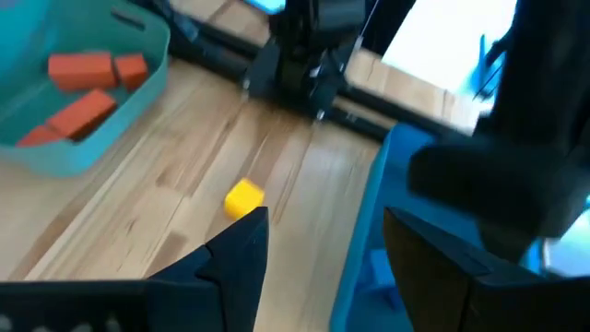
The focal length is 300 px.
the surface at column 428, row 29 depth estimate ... 2.223 m
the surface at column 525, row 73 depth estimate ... 0.139 m
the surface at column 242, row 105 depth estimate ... 0.405 m
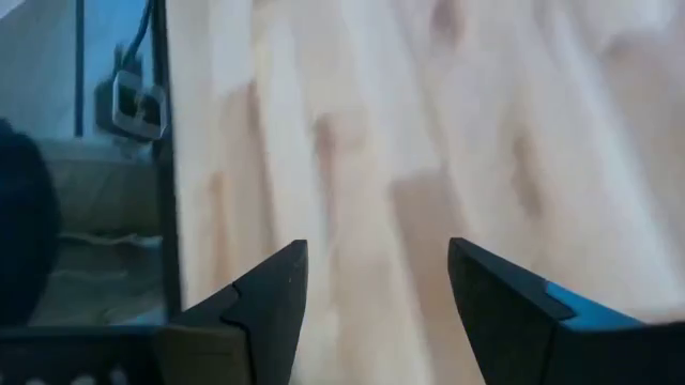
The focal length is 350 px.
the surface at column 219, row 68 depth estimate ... 0.303 m
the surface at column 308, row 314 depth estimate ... 0.234 m
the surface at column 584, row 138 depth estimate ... 0.190 m
